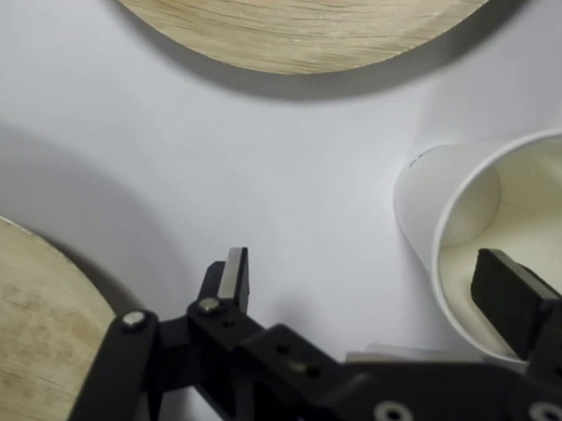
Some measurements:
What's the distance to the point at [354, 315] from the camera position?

About 0.235 metres.

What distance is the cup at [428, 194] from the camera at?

Depth: 0.154 metres.

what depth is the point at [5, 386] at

The point at [5, 386] sits about 0.239 metres away.

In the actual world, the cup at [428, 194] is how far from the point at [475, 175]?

Roughly 0.028 metres.

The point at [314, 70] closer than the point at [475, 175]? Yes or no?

No

